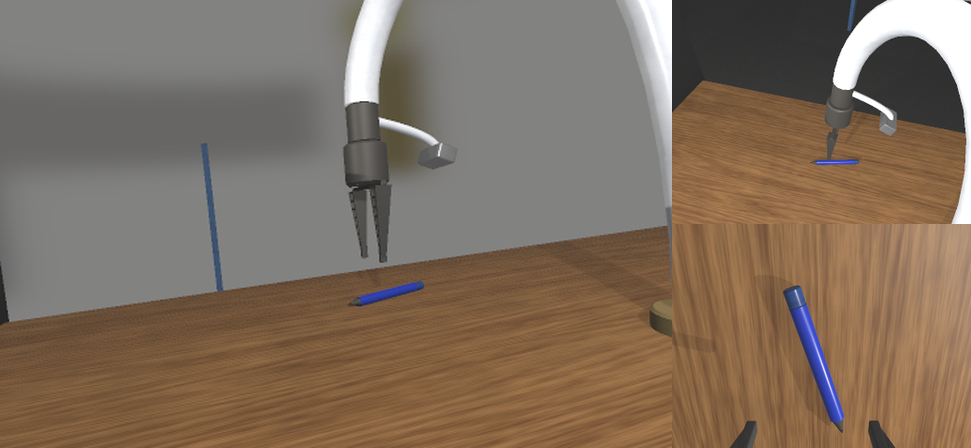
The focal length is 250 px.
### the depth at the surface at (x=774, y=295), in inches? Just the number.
7.7

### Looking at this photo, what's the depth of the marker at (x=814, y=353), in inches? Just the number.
7.9

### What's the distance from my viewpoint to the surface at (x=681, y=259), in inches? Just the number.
7.1

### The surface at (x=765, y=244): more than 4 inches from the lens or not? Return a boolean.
True

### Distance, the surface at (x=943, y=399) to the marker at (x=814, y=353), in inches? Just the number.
5.5

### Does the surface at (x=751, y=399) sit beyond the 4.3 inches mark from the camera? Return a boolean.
True

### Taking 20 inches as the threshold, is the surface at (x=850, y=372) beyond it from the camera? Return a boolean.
False

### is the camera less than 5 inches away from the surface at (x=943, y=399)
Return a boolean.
False

